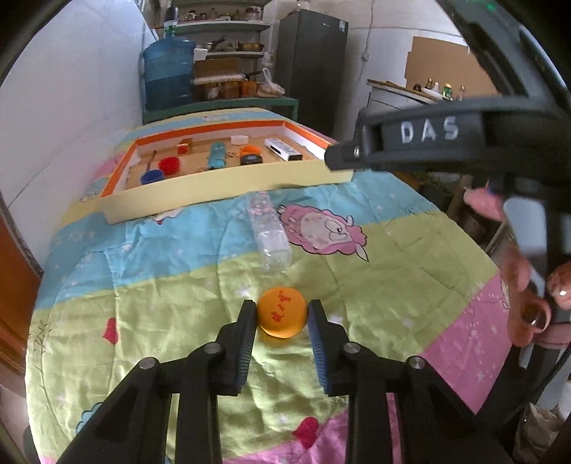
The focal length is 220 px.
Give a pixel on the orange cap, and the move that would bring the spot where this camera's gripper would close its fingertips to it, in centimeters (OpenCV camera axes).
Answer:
(282, 317), offset (0.0, 0.1, -1.9)

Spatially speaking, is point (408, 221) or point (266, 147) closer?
point (408, 221)

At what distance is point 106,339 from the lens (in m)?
0.098

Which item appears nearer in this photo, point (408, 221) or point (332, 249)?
point (332, 249)

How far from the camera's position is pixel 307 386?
0.100m

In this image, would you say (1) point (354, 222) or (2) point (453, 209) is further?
(2) point (453, 209)

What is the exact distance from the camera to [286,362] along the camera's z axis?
0.109 meters

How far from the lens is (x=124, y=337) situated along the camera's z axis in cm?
10.4

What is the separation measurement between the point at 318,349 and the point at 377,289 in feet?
0.295

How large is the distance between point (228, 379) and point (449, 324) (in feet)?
0.536

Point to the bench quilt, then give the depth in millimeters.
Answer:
(178,303), 128 millimeters

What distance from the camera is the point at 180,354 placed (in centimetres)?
10.4

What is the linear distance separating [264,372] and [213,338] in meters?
0.035

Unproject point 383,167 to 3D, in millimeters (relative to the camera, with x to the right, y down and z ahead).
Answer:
(38, -31, 72)

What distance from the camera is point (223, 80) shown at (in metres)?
0.839

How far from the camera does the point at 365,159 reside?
7.2 cm

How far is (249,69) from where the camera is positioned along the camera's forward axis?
171.9 cm

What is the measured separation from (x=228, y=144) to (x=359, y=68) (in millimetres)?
2292

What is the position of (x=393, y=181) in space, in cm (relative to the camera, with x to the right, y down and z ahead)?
(17.7, -10.8, 30.5)
